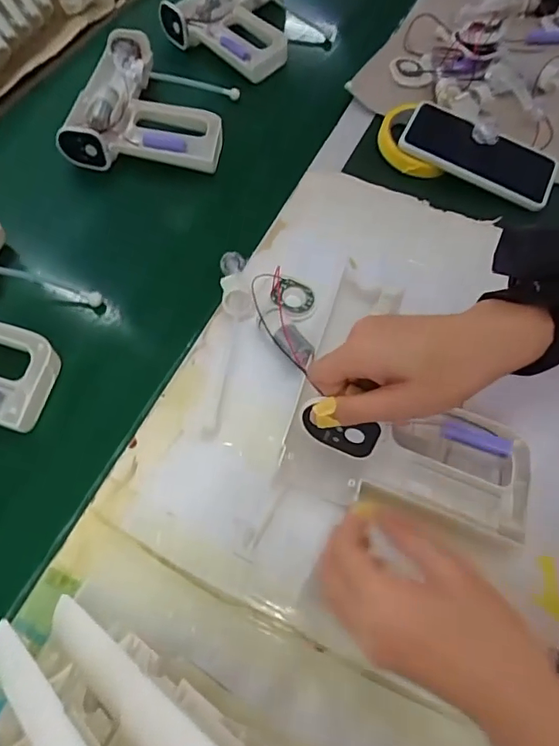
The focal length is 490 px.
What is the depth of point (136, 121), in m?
0.59
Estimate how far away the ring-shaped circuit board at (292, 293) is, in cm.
45.6
